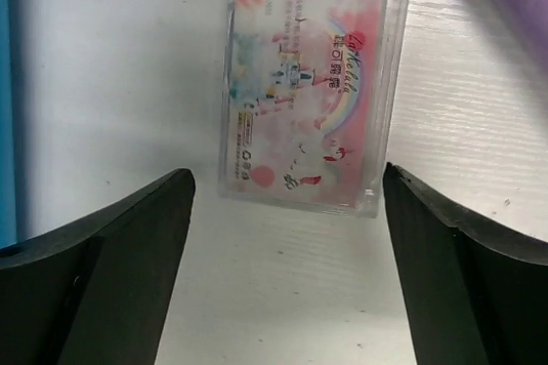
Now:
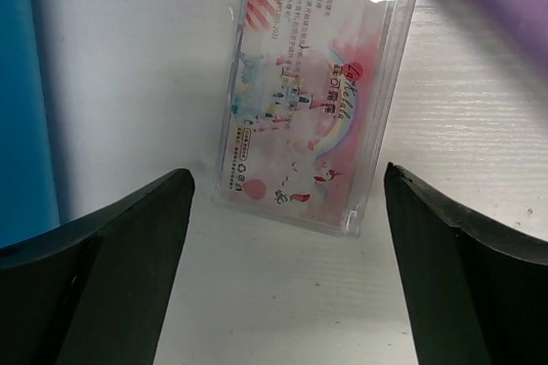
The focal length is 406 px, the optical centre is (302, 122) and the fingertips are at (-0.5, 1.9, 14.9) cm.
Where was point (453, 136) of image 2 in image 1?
[442, 116]
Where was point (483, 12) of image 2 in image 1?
out of view
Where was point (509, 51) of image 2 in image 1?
[510, 34]
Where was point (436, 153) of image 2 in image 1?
[424, 131]
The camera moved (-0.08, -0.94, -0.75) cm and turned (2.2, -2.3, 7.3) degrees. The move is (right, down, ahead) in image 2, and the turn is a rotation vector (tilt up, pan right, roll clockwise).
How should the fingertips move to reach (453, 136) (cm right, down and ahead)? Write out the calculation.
Match in image 1: (442, 116)
Lens distortion: small
Without the rotation = (442, 116) rotated by (-2.2, 2.3, -7.3) degrees = (459, 113)
Disparity in y = 113 − 136 = -23 px
Pixels from centre = 113 − 122 = -9 px
Depth = (focal length × move down − pixels from centre × move ahead) ÷ disparity = (406 × (-0.94) − (-9) × (-0.75)) ÷ (-23) = (-381.64 − 6.75) ÷ (-23) = -388.39 ÷ (-23) = 16.9 cm
Right of the camera = (x − centre x) × depth ÷ focal length = (453 − 302) × 16.9 ÷ 406 = 6.3 cm
Down from the camera = (y − centre y) × depth ÷ focal length = (136 − 122) × 16.9 ÷ 406 = 0.6 cm
From the fingertips = (right, down, depth) − fingertips = (6.3, 0.6, 16.9) − (-0.5, 1.9, 14.9) = (6.8, -1.3, 2.0) cm
Between the fingers? no
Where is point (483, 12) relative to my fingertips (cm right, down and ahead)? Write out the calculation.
Match in image 1: out of view, so can't triangulate
Estimated depth ≈ 13.2 cm
Right of the camera = (x − centre x) × depth ÷ focal length = (483 − 302) × 13.2 ÷ 406 = 5.9 cm
Down from the camera = (y − centre y) × depth ÷ focal length = (12 − 122) × 13.2 ÷ 406 = -3.6 cm
From the fingertips = (right, down, depth) − fingertips = (5.9, -3.6, 13.2) − (-0.5, 1.9, 14.9) = (6.4, -5.5, -1.7) cm
Between the fingers? no
